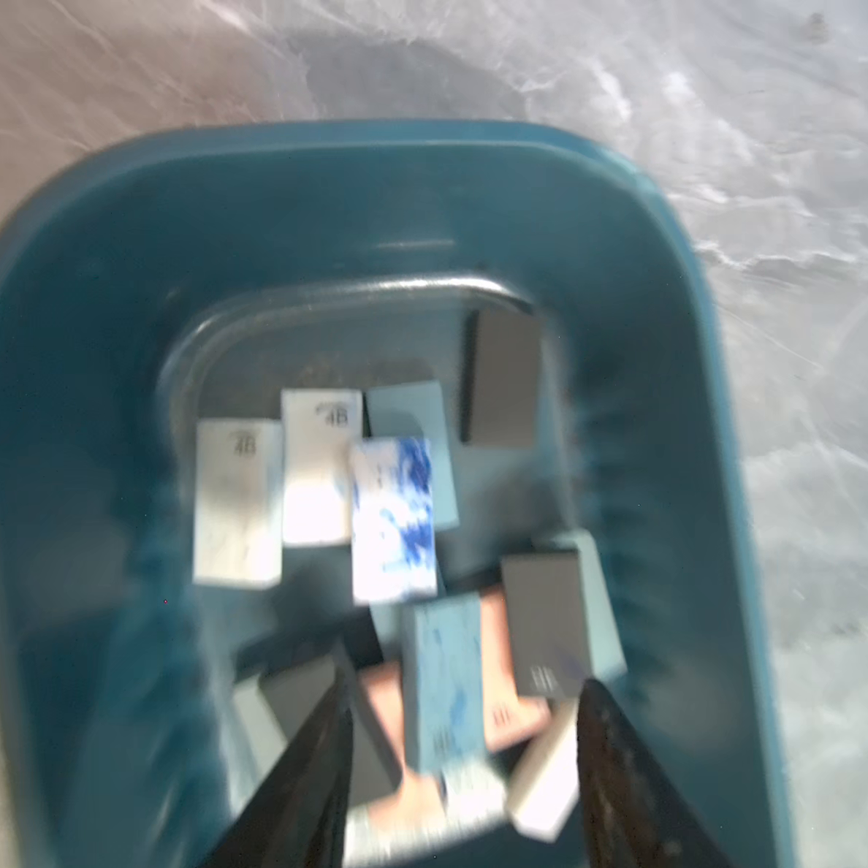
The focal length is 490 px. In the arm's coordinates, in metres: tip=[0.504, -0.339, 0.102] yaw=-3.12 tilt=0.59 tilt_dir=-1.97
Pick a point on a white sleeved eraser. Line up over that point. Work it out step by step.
White sleeved eraser: at (540, 801)
Spot straight below the gripper: (425, 630)
Gap right in the picture: about 0.041 m
Gap up in the picture: about -0.059 m
Picture right, in the arm's axes = (cos(yaw), sin(yaw)) = (cos(-3.12), sin(-3.12)) = (-1.000, -0.022)
Picture up, in the arm's axes = (-sin(yaw), cos(yaw)) = (0.022, -1.000)
Move = gap right * picture right + gap up * picture up = 0.041 * (-1.000, -0.022) + (-0.059) * (0.022, -1.000) = (-0.042, 0.058) m
Goal = tip + move = (0.504, -0.339) + (-0.042, 0.058) = (0.462, -0.281) m
Distance to move = sqrt((-0.042)^2 + 0.058^2) = 0.072 m
Lined up to begin with (within 0.02 m)? 0.072 >= 0.02, so no
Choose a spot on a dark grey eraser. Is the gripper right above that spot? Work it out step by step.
Dark grey eraser: at (506, 370)
Spot straight below the gripper: (425, 630)
Gap right in the picture: about 0.030 m
Gap up in the picture: about 0.073 m
Picture right, in the arm's axes = (cos(yaw), sin(yaw)) = (cos(-3.12), sin(-3.12)) = (-1.000, -0.022)
Picture up, in the arm's axes = (-sin(yaw), cos(yaw)) = (0.022, -1.000)
Move = gap right * picture right + gap up * picture up = 0.030 * (-1.000, -0.022) + 0.073 * (0.022, -1.000) = (-0.028, -0.074) m
Goal = tip + move = (0.504, -0.339) + (-0.028, -0.074) = (0.476, -0.413) m
Distance to move = sqrt((-0.028)^2 + (-0.074)^2) = 0.079 m
Lined up (within 0.02 m)? 0.079 >= 0.02, so no
